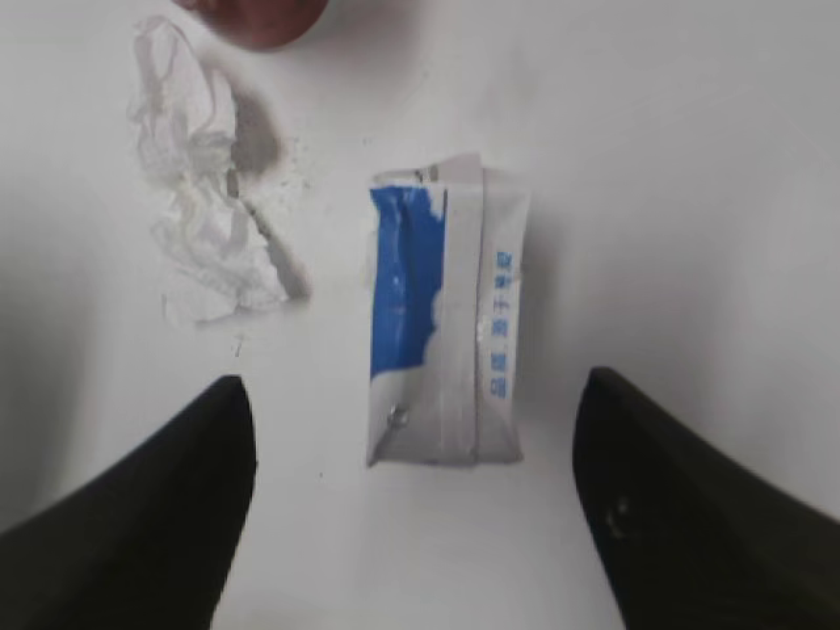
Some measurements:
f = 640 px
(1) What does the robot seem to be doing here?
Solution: Reaching to grasp a small packet
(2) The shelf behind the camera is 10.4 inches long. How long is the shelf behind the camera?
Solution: 10.4 inches
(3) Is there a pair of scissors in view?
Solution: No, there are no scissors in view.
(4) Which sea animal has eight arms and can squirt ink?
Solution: An octopus
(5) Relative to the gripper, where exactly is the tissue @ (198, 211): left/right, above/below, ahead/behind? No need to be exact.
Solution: 7 cm to the left, 1 cm up, 12 cm forward
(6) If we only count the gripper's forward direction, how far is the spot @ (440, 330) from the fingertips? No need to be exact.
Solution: 3 cm
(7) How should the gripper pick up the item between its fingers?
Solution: Gently, by its two long sides
